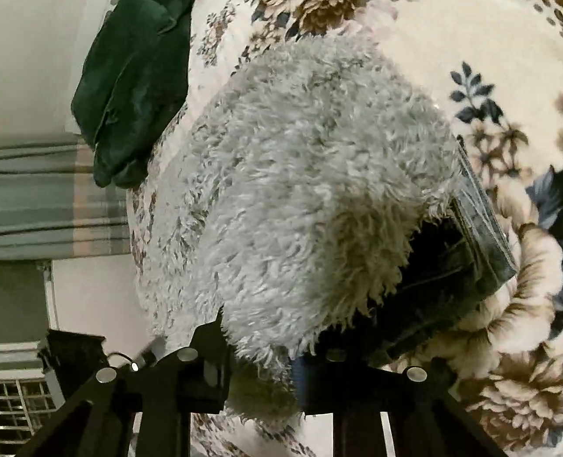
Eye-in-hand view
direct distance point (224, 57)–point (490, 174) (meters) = 0.629
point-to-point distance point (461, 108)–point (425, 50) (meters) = 0.086
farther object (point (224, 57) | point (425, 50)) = point (224, 57)
